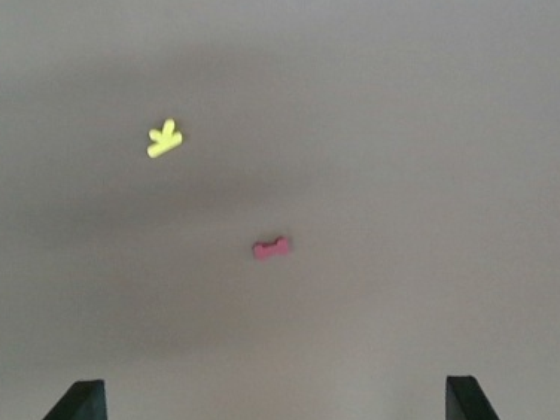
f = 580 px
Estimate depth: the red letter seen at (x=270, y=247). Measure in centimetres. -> 56 centimetres
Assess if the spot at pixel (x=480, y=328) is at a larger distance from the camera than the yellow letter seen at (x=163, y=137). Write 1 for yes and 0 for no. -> 1
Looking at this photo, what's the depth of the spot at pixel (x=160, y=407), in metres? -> 0.64 metres
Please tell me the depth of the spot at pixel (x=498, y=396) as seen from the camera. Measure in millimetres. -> 641 millimetres
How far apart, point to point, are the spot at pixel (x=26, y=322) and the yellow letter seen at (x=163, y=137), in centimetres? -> 24 centimetres
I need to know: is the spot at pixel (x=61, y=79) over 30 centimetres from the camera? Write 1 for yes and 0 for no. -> 1
